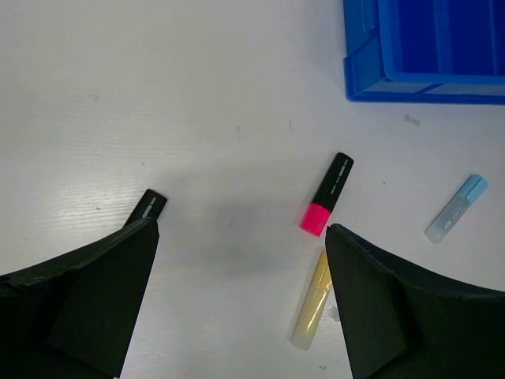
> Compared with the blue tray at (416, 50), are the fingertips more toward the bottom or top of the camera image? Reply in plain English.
The fingertips are closer to the bottom edge than the blue tray at (416, 50).
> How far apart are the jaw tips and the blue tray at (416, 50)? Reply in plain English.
The blue tray at (416, 50) sits 368 mm from the gripper's fingertips.
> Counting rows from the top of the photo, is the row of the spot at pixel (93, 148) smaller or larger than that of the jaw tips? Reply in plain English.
The row number is smaller for the spot at pixel (93, 148).
